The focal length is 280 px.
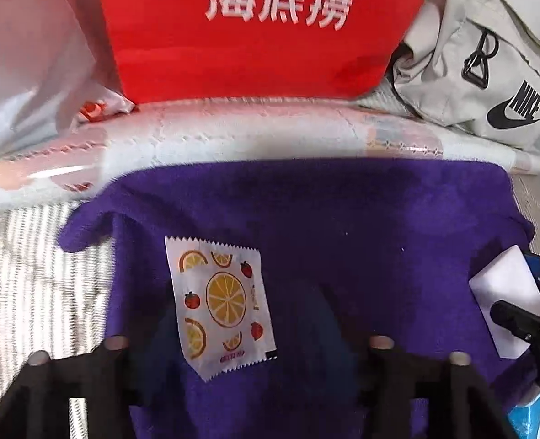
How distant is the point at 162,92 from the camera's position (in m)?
0.189

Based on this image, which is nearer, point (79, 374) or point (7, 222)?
point (79, 374)

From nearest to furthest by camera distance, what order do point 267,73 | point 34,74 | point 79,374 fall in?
1. point 79,374
2. point 34,74
3. point 267,73

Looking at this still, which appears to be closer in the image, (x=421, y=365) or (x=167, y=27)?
(x=421, y=365)

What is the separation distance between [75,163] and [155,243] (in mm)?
68

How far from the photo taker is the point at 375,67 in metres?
0.206

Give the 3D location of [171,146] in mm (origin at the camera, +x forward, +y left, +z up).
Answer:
(140, 53, 39)

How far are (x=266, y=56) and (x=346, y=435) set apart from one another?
0.825 feet

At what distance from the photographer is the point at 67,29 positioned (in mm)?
116

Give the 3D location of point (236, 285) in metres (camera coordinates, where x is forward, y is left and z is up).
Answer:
(0.136, 0.016, -0.033)

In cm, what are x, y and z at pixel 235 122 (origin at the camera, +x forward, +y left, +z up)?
(15.8, 2.0, 5.7)

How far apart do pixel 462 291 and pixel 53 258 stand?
0.960 feet

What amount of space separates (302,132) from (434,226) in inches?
5.17

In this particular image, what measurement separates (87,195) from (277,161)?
4.36 inches

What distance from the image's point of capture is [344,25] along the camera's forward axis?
16.1 centimetres

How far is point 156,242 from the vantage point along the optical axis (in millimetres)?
127

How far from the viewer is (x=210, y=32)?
15.1 centimetres

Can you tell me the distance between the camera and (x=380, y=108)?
260 millimetres

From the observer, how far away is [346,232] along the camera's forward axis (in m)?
0.176

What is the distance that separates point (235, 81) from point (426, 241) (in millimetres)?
189

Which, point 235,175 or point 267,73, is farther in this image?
point 267,73

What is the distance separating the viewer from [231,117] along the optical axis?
0.528 feet

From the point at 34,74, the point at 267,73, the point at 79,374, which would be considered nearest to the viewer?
the point at 79,374
